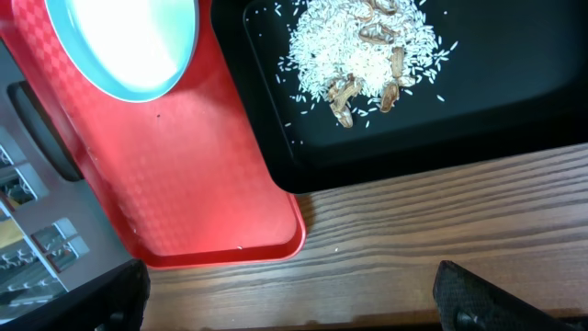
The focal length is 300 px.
**Question:** What depth would a depth sensor at the camera report for point (x=336, y=164)?
[A] 1062 millimetres
[B] 297 millimetres
[C] 562 millimetres
**Answer:** [B] 297 millimetres

**Question:** Is point (x=435, y=18) nearer to the point the photo was taken from than point (x=210, y=68)?
[A] No
[B] Yes
**Answer:** [B] Yes

**Question:** What's the distance to point (x=32, y=136) from the camera position?
[A] 857 millimetres
[B] 395 millimetres
**Answer:** [B] 395 millimetres

**Question:** Camera distance of point (x=272, y=131)?
[A] 101 millimetres
[B] 291 millimetres
[C] 172 millimetres
[D] 494 millimetres
**Answer:** [B] 291 millimetres

**Question:** Is point (x=102, y=286) in front of point (x=183, y=169), as seen from the camera?
[A] Yes
[B] No
**Answer:** [A] Yes

